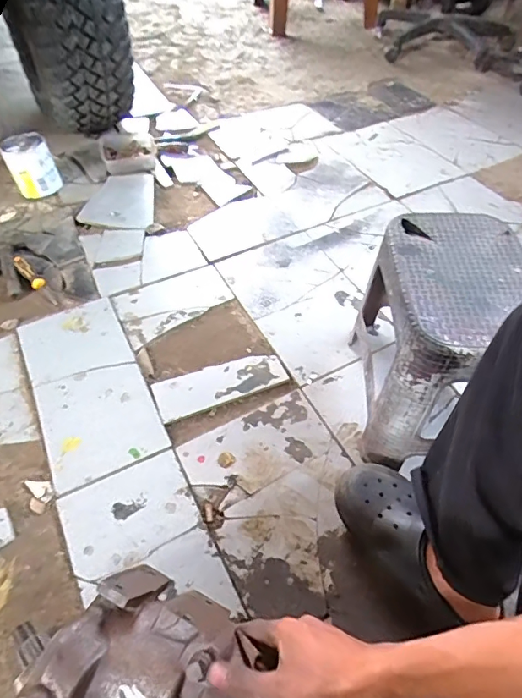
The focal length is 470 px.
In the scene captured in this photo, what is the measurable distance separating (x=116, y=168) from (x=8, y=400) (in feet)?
2.467

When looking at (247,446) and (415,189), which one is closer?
(247,446)

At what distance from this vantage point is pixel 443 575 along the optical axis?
579 mm

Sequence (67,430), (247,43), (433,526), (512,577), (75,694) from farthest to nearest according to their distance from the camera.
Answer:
(247,43) > (67,430) > (433,526) > (512,577) > (75,694)

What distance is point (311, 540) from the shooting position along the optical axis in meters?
0.716

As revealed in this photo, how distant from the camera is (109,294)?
1.036 metres

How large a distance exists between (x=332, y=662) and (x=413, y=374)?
1.133 feet

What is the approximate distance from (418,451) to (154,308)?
605 mm

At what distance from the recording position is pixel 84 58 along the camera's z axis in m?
1.124

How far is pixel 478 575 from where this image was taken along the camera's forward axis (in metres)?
0.535

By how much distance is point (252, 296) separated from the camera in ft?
3.393

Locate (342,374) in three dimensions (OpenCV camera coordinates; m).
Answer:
(0.156, 0.048, 0.901)

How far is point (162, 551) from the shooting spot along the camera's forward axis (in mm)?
707

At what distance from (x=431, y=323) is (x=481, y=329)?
2.40 inches

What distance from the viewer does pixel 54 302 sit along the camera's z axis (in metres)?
1.029

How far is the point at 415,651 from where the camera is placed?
1.191ft

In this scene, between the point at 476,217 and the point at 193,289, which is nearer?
the point at 476,217

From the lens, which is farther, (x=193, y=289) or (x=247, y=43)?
(x=247, y=43)

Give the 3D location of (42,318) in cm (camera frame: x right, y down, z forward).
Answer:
(-44.9, -6.4, 98.6)

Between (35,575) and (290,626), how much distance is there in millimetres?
449

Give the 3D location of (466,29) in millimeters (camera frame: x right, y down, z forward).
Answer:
(801, -1243, 1756)

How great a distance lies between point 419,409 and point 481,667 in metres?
0.354

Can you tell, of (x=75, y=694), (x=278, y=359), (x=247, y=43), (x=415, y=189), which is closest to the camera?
(x=75, y=694)
